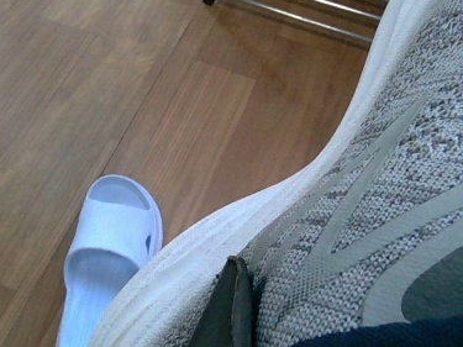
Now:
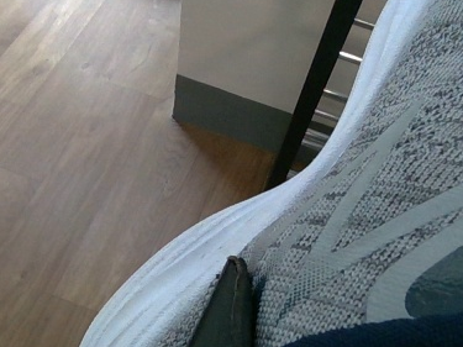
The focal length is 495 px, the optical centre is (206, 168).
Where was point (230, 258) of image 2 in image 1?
on the gripper
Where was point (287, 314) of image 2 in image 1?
on the gripper
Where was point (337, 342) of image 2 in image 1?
on the gripper
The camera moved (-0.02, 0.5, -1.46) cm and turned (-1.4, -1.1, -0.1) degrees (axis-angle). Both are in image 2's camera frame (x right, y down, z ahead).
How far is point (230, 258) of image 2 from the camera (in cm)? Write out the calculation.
Same point in image 1: it moves with the camera, so can't triangulate
Depth by eye ≈ 9.0 cm
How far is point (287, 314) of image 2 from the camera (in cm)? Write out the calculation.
Same point in image 1: it moves with the camera, so can't triangulate
Depth by eye ≈ 7.3 cm
